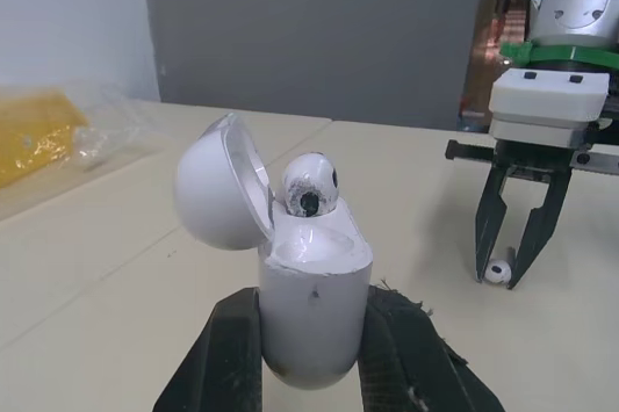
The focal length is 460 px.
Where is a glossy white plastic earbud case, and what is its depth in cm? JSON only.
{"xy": [315, 258], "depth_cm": 7.5}
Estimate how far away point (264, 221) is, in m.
0.078
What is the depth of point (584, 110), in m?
0.213
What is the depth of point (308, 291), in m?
0.075
